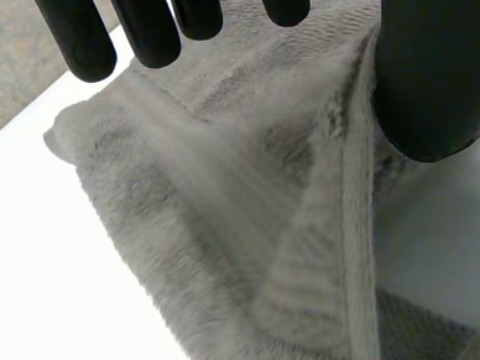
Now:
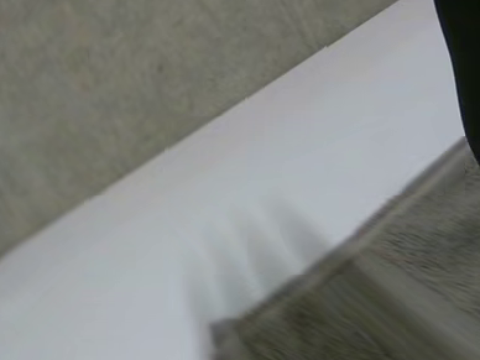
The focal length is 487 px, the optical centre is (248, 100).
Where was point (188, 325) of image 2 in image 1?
[89, 217]
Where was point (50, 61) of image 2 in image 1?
out of view
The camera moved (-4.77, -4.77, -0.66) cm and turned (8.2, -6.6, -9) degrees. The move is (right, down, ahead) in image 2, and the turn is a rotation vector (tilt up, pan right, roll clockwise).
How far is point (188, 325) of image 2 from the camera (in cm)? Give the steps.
In image 1: (89, 217)
Lens distortion: small
Without the rotation = (89, 217) rotated by (-8.2, 6.6, 9) degrees = (122, 266)
Parallax in x = 122 − 188 = -66 px
Pixels from centre = 122 − 248 = -126 px
Depth = (focal length × move right − pixels from centre × move ahead) ÷ parallax = (487 × (-4.77) − (-126) × (-0.66)) ÷ (-66) = (-2322.99 − 83.16) ÷ (-66) = -2406.15 ÷ (-66) = 36.5 cm
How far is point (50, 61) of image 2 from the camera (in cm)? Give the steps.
In image 1: out of view, so can't triangulate
Depth ≈ 63.0 cm
